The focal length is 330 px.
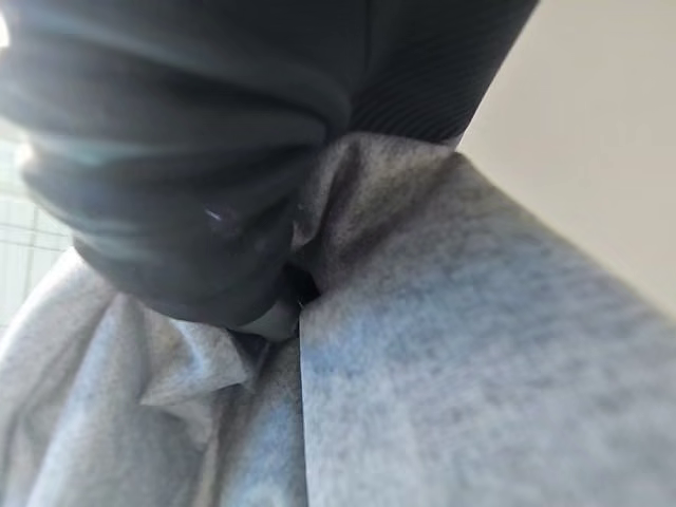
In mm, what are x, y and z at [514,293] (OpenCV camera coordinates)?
(37, 4, 63)

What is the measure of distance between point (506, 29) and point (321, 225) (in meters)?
0.052

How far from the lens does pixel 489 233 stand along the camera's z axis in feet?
0.233

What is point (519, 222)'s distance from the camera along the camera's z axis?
0.068 metres

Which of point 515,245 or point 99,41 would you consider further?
point 515,245

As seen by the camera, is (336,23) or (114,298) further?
(114,298)

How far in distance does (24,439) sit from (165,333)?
0.038m

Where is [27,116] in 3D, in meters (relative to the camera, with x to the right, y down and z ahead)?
(-0.040, -0.021, 0.045)

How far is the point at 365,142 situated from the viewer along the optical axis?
3.03 inches

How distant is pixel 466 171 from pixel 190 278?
0.219 ft

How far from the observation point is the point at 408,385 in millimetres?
66

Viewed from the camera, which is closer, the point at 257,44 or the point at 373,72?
the point at 257,44

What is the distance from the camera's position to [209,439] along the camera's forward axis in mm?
87

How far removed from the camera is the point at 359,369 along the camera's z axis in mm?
74

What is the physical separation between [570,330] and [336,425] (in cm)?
4.8

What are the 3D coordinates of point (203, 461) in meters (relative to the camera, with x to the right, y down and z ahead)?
(-0.030, 0.049, 0.086)

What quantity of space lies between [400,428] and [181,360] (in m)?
0.052

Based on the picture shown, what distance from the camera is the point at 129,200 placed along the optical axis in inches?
2.06

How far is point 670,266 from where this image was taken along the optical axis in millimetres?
368

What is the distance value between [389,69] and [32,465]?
0.115 m

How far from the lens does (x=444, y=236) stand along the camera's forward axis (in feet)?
0.252
